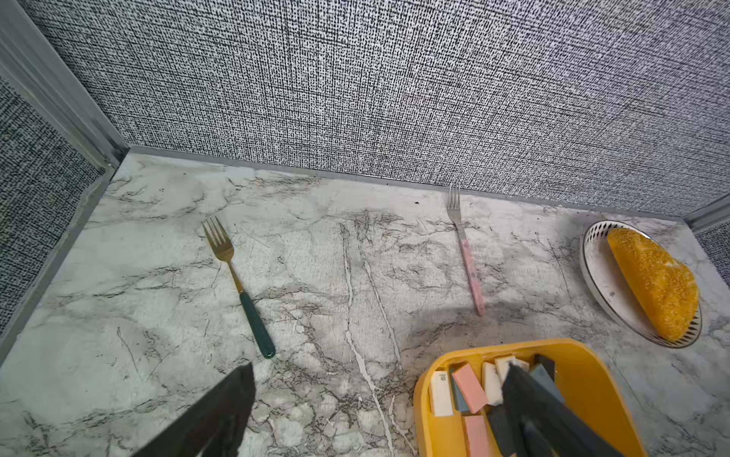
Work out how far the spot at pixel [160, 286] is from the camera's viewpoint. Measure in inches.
approx. 12.2 inches
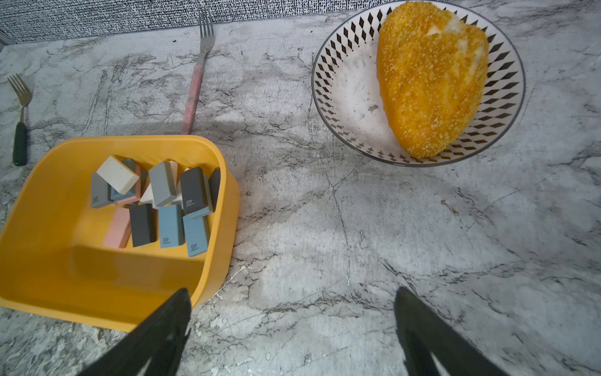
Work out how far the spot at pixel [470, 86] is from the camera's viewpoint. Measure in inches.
approx. 6.9 inches
